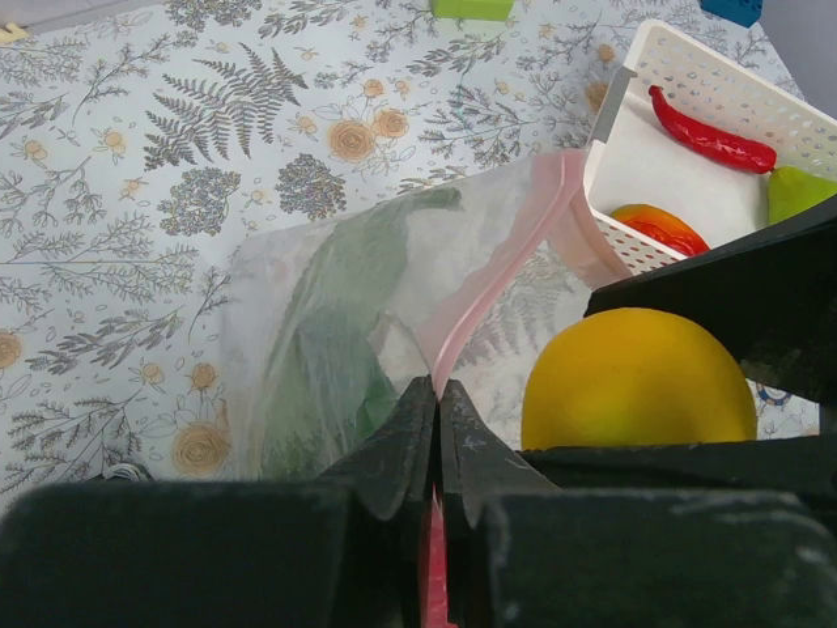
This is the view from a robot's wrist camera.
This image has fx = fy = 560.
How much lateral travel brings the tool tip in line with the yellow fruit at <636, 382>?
That's 5 centimetres right.
